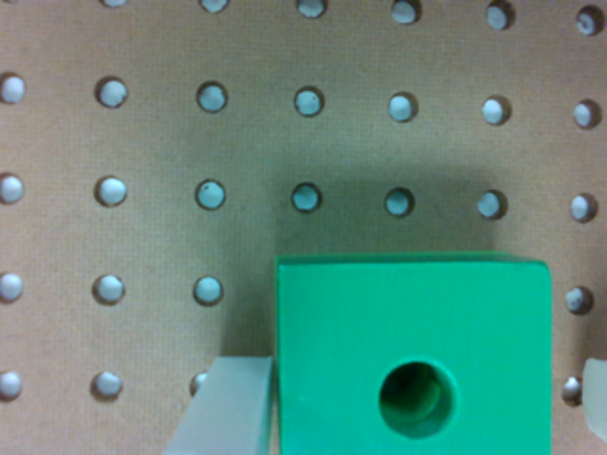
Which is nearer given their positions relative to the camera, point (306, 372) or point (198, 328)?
point (306, 372)

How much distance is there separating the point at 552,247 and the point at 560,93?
4.2 centimetres

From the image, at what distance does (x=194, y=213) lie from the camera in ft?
0.50

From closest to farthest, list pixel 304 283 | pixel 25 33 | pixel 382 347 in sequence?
pixel 382 347, pixel 304 283, pixel 25 33

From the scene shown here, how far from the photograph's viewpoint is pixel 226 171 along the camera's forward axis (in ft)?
0.50

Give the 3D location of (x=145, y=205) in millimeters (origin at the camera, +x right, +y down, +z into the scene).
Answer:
(-42, -5, 152)

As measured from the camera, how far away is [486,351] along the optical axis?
38mm

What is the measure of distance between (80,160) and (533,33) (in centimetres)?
12.4

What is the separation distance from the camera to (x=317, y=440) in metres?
0.12

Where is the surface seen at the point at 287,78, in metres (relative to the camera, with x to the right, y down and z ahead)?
(-0.005, -0.039, 0.153)

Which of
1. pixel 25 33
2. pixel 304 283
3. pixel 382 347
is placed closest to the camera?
pixel 382 347

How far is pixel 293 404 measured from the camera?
0.12 meters

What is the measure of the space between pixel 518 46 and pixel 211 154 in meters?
0.09

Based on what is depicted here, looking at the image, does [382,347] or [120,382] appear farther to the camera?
[120,382]

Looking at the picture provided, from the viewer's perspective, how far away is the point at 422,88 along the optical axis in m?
0.16

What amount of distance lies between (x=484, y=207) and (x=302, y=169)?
0.169 feet

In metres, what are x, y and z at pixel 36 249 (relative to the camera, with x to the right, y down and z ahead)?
(-0.069, 0.006, 0.150)

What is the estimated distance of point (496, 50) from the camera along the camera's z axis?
15.7 centimetres

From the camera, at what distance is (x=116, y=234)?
0.497 feet

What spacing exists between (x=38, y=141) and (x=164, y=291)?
5.0 cm

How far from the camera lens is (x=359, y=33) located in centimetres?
15.4
